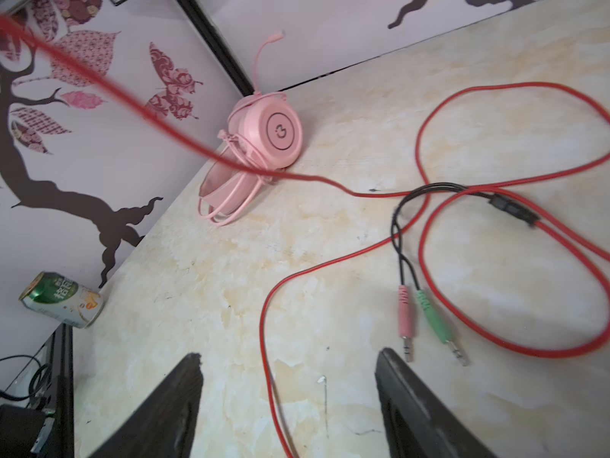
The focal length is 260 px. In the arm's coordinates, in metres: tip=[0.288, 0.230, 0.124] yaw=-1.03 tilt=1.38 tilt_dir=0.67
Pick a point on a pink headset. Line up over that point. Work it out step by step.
Pink headset: at (273, 134)
Where the gripper would land: (385, 433)
Gap right in the picture ≈ -0.045 m
Gap up in the picture ≈ 0.321 m
Picture right, in the arm's axes = (cos(yaw), sin(yaw)) = (cos(-1.03), sin(-1.03)) = (0.515, -0.857)
Picture up, in the arm's axes = (-sin(yaw), cos(yaw)) = (0.857, 0.515)
Move = gap right × picture right + gap up × picture up = -0.045 × (0.515, -0.857) + 0.321 × (0.857, 0.515) = (0.252, 0.204) m
Target = tip + move = (0.288, 0.230) + (0.252, 0.204) = (0.540, 0.434) m
Length of the move = √(0.252² + 0.204²) = 0.324 m
Already lined up (within 0.02 m)? 0.324 ≥ 0.02, so no
